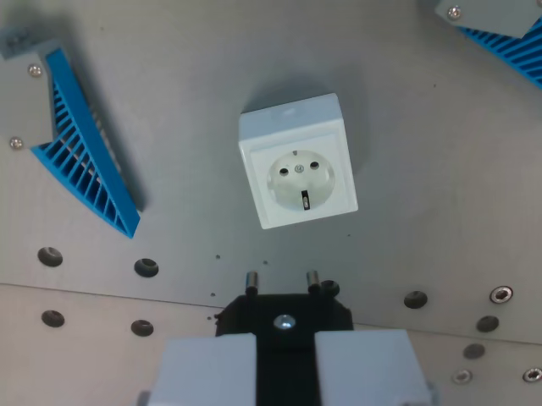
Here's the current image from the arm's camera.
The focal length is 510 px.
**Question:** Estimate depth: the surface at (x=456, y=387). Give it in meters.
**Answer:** 0.453 m, roughly.

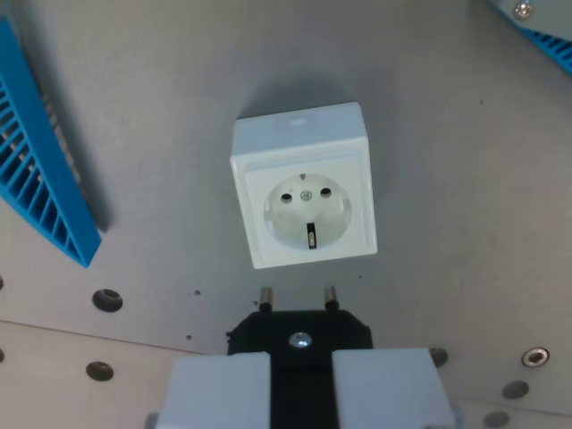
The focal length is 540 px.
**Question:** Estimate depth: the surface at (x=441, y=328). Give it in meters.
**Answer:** 0.343 m, roughly.

